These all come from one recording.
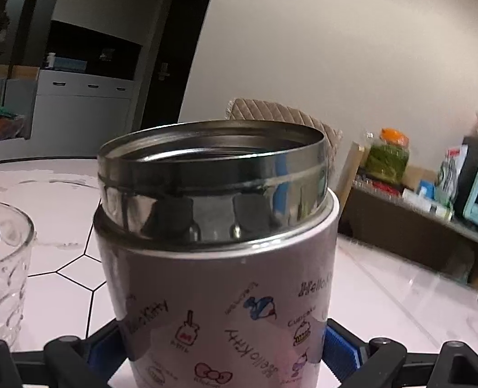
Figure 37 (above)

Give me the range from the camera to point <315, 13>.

~47.0 inches

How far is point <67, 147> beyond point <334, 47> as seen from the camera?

~43.0 inches

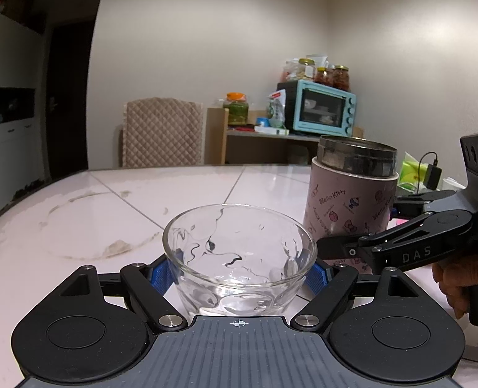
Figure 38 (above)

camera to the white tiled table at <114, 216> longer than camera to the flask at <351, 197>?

Yep

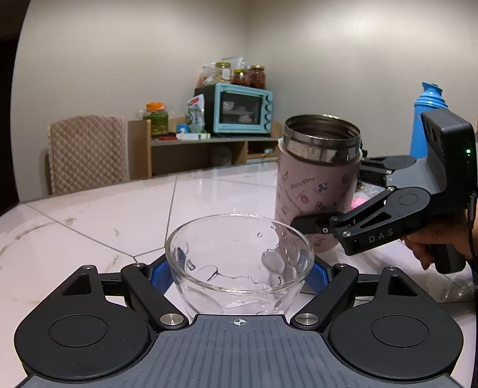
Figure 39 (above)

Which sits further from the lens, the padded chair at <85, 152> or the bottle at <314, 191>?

The padded chair

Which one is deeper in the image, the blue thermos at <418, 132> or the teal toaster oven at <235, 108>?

The teal toaster oven

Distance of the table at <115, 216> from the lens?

~13.7 inches

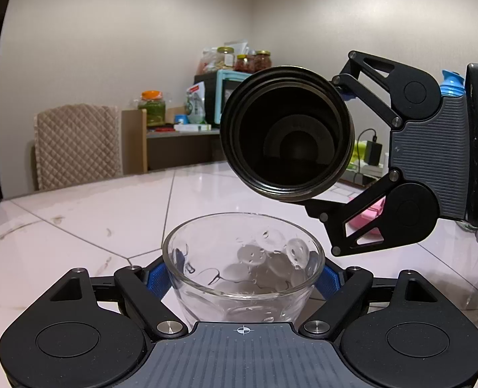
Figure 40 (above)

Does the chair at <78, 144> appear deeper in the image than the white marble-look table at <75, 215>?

Yep

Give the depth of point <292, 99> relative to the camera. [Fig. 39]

~51.6 inches

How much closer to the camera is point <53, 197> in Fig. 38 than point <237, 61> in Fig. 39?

38.4 inches

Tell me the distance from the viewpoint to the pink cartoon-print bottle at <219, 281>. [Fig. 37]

~2.9 inches

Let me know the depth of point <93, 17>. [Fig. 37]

~81.9 inches

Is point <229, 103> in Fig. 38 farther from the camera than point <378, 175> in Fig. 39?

Yep

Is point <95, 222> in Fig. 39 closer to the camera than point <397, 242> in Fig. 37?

Yep

